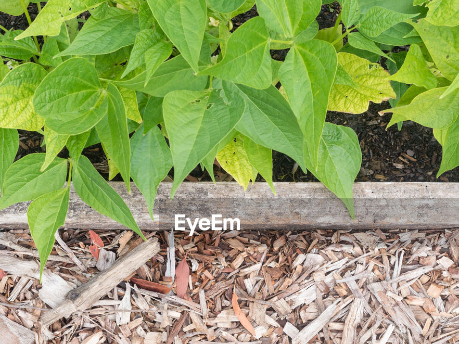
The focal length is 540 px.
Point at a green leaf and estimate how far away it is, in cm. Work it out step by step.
Location: (310, 89)
Edges: (310, 41), (310, 166)
Size in pixels = 166 − 41 = 125 px
True size ≈ 11.0 cm
Depth = focal length × true size ÷ size in pixels = 540 × 11.0 ÷ 125 = 47.5 cm
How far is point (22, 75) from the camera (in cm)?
54.2
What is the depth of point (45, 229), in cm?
59.5
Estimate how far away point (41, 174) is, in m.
0.628
